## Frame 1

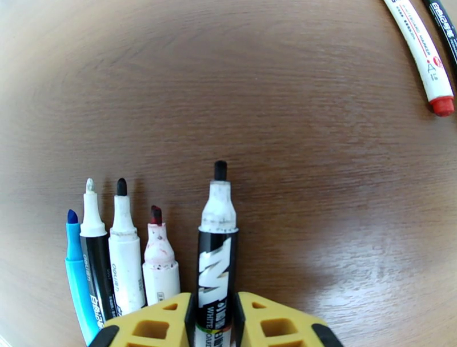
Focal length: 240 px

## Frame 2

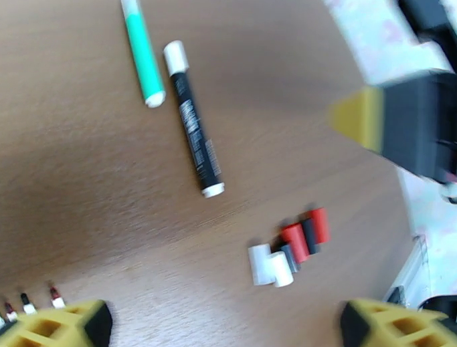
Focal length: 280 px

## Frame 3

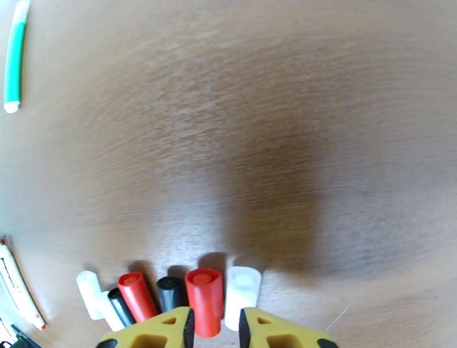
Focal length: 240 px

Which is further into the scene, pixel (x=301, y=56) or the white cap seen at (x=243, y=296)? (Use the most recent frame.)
The white cap seen at (x=243, y=296).
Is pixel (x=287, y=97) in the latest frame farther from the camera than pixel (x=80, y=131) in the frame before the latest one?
No.
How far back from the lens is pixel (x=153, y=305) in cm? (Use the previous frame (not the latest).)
About 18.7cm.
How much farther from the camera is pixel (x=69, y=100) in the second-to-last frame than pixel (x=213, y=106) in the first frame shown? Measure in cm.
9.0cm.
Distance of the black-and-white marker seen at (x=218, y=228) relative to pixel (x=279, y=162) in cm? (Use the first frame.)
About 3.5cm.
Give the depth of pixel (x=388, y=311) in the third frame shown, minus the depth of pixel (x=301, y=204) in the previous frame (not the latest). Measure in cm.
-20.2cm.
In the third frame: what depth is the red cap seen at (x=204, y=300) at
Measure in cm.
About 11.0cm.
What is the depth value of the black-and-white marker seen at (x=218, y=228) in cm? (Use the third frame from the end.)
About 8.2cm.
